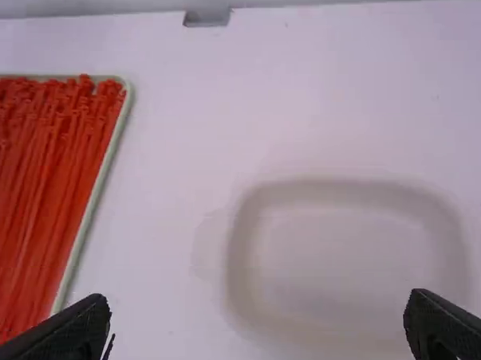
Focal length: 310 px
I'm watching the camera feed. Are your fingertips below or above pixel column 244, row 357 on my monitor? Above
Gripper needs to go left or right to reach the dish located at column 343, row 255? Right
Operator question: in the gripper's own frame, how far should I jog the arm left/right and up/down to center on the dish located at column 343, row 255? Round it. 0.08m to the right, 0.10m down
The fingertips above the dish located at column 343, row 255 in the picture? No
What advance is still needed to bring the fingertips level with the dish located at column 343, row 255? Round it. ~0.16m
